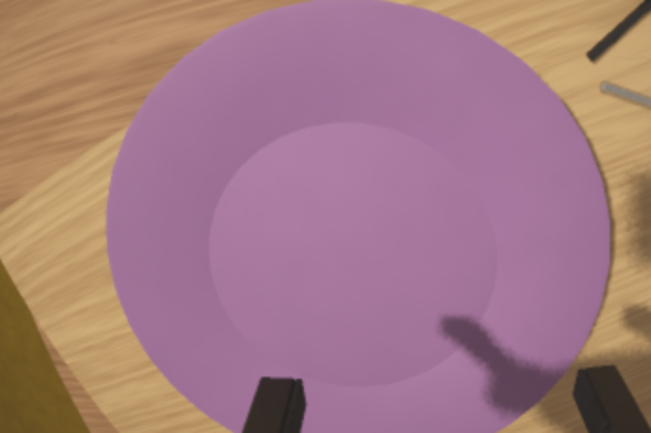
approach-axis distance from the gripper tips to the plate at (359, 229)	0.100 m
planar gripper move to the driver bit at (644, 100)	Right 0.097 m, then up 0.065 m
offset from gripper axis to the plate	Left 0.028 m, then up 0.004 m
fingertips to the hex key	0.167 m
